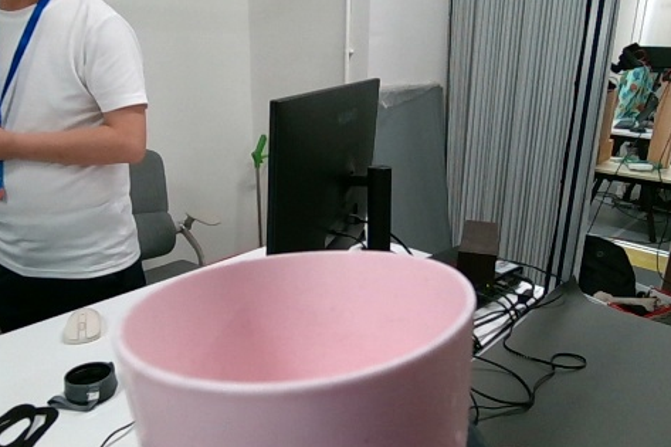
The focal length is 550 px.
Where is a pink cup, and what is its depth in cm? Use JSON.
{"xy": [341, 446], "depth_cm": 8.5}
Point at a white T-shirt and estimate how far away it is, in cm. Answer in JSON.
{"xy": [64, 224], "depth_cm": 115.4}
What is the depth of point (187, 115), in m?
2.427
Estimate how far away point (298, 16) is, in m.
2.351
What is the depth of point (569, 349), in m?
1.025
